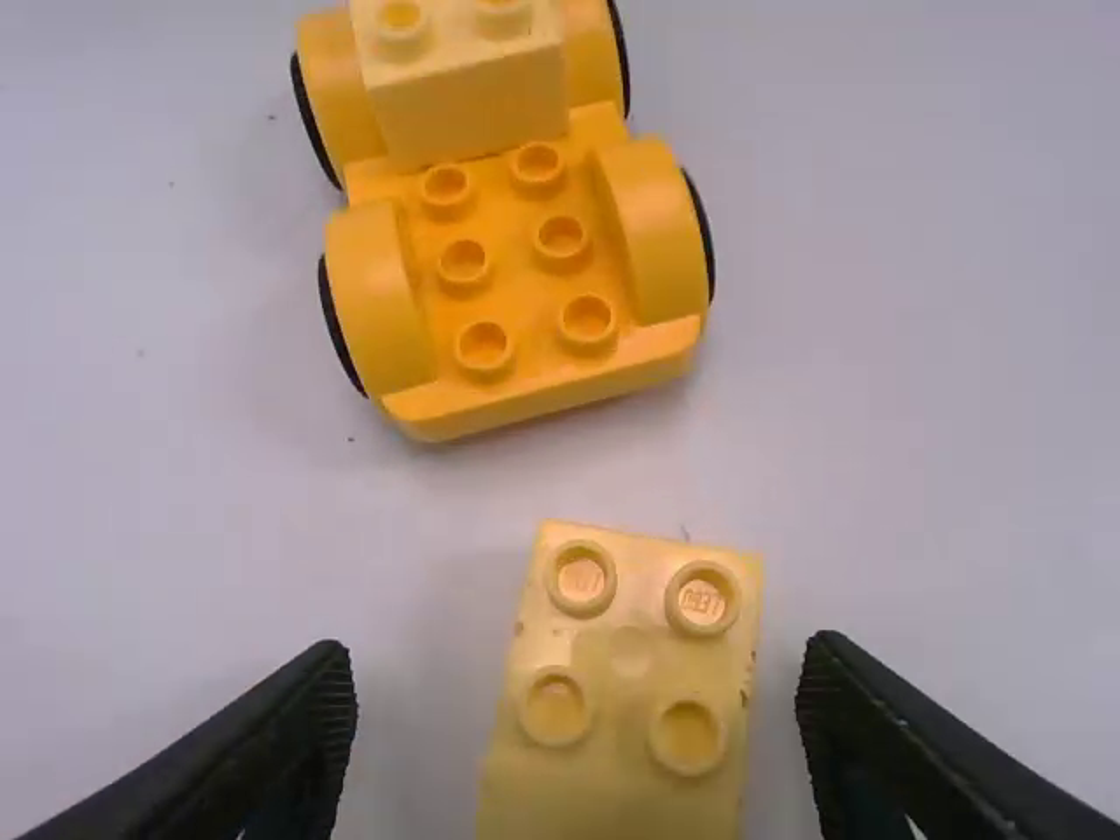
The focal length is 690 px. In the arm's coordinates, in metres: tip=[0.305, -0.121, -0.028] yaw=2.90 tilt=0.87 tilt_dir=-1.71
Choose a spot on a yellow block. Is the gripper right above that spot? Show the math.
Yellow block: pixel (634, 657)
Where the gripper would land: (578, 674)
Offset right in the image: about 0.009 m
Offset up in the image: about 0.001 m
Image right, in the arm's axes = (cos(yaw), sin(yaw)) = (cos(2.90), sin(2.90)) = (-0.971, 0.239)
Image up, in the arm's axes = (-sin(yaw), cos(yaw)) = (-0.239, -0.971)
Move = offset right * image right + offset up * image up = 0.009 * (-0.971, 0.239) + 0.001 * (-0.239, -0.971) = (-0.009, 0.001) m
Target = tip + move = (0.305, -0.121) + (-0.009, 0.001) = (0.296, -0.120) m
Length of the move = sqrt((-0.009)^2 + 0.001^2) = 0.009 m
Lined up (within 0.02 m)? 0.009 < 0.02, so yes
